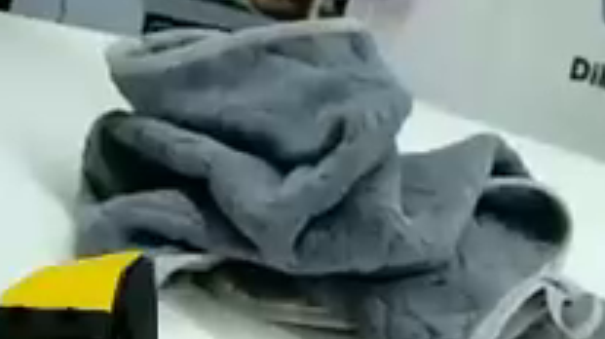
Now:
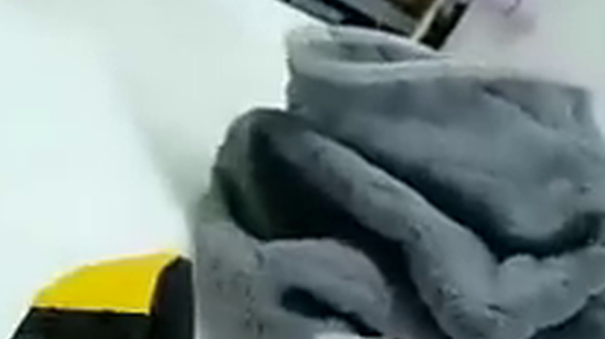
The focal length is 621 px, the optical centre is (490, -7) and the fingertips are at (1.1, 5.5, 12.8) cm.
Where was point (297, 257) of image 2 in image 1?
[130, 205]
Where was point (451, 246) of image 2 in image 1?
[235, 168]
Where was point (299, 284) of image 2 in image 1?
[136, 224]
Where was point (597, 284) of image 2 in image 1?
[354, 173]
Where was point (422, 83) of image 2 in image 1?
[212, 57]
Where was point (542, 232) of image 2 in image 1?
[312, 145]
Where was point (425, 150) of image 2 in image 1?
[219, 106]
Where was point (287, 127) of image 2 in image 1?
[122, 120]
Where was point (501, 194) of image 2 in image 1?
[276, 124]
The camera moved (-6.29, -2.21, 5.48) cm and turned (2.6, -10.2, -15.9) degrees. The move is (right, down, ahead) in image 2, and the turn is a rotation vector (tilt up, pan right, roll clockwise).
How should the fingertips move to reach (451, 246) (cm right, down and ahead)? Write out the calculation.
Match in image 1: (235, 168)
Lens distortion: too large to triangulate
Depth ≈ 17.5 cm
Right of the camera ≈ -1.2 cm
Down from the camera ≈ 7.6 cm
From the fingertips = (right, down, depth) - fingertips = (-1.2, 7.6, 17.5) - (1.1, 5.5, 12.8) = (-2.3, 2.1, 4.7) cm
Would the fingertips close on that exact spot? no
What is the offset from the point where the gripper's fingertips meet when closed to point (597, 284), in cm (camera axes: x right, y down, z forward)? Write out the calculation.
Match in image 1: (354, 173)
Lens distortion: too large to triangulate
Depth ≈ 17.1 cm
Right of the camera ≈ 3.2 cm
Down from the camera ≈ 8.8 cm
From the fingertips = (right, down, depth) - fingertips = (3.2, 8.8, 17.1) - (1.1, 5.5, 12.8) = (2.1, 3.3, 4.3) cm
Would the fingertips close on that exact spot? no
